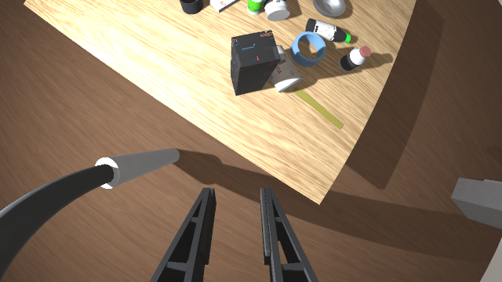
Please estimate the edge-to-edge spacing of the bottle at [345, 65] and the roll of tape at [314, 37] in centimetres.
6

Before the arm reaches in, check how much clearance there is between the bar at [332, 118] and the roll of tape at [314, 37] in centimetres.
7

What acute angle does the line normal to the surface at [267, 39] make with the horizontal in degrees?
90

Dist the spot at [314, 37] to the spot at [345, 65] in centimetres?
12

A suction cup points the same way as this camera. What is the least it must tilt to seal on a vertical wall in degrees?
85

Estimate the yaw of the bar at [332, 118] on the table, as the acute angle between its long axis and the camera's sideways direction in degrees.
36

